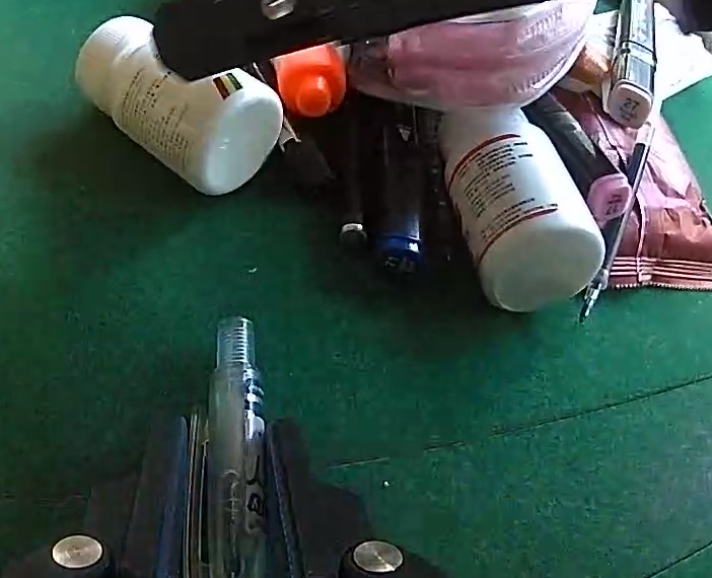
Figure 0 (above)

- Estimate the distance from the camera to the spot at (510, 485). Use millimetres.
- Around 142 millimeters.
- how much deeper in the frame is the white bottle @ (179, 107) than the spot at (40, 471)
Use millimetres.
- Around 34 millimeters.
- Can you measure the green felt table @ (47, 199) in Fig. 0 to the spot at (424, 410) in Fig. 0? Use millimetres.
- Around 113 millimeters.
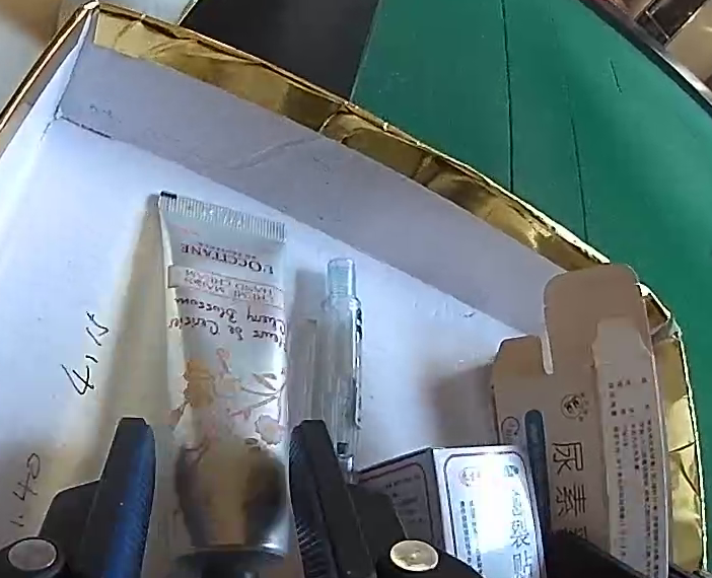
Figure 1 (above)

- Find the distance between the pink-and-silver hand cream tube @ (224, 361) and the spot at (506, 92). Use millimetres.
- Around 251 millimeters.
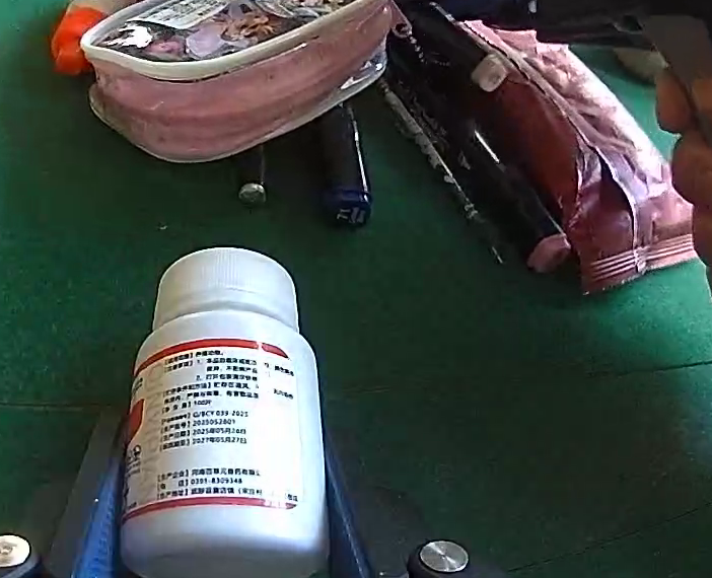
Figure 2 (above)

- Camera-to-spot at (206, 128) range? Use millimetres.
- Around 165 millimeters.
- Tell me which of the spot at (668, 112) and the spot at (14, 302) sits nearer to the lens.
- The spot at (14, 302).
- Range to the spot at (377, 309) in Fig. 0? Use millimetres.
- Around 161 millimeters.
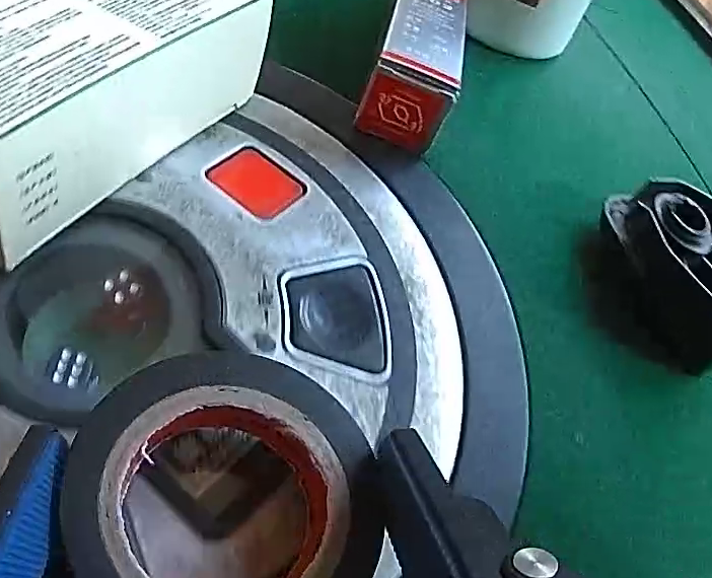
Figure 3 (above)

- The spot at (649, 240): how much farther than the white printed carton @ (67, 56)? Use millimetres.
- Around 65 millimeters.
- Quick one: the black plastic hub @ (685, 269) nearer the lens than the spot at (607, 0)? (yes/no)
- Yes.
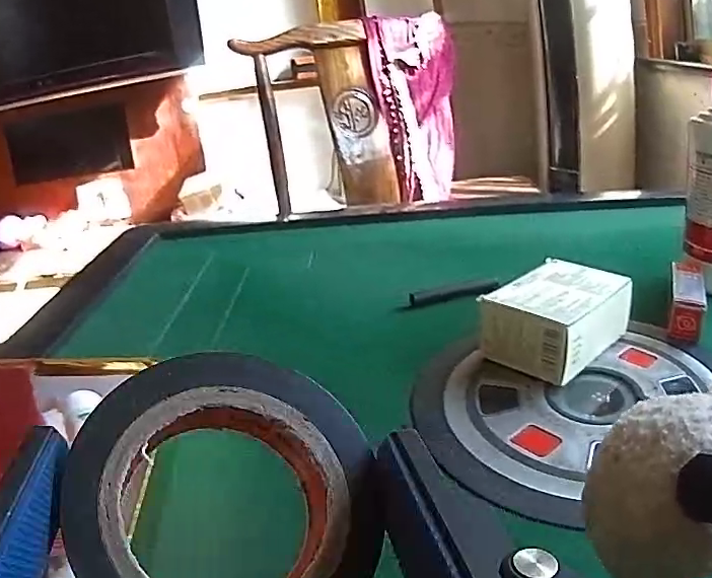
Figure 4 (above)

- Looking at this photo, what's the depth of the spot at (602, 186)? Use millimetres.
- Around 2003 millimeters.
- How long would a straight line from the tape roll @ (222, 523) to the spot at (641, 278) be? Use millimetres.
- Around 430 millimeters.
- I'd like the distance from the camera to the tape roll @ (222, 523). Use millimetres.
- Around 290 millimeters.
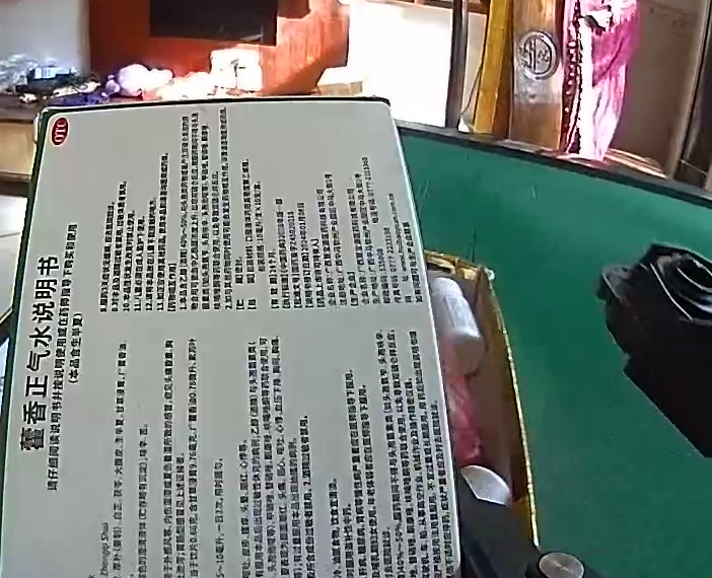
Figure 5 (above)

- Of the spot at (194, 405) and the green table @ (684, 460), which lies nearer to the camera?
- The spot at (194, 405).
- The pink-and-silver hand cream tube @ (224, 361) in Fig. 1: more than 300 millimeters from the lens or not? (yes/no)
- No.
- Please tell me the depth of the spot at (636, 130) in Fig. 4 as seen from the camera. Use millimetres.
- Around 2008 millimeters.
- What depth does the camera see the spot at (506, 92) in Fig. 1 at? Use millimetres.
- Around 322 millimeters.
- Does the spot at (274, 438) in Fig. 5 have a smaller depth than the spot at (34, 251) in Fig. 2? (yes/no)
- Yes.
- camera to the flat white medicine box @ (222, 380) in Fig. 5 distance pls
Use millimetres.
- Around 88 millimeters.
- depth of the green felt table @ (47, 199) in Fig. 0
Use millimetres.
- Around 153 millimeters.
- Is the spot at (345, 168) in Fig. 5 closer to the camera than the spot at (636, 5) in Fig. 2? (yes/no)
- Yes.
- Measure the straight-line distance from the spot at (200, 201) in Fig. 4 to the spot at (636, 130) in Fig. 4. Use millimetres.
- Around 1574 millimeters.
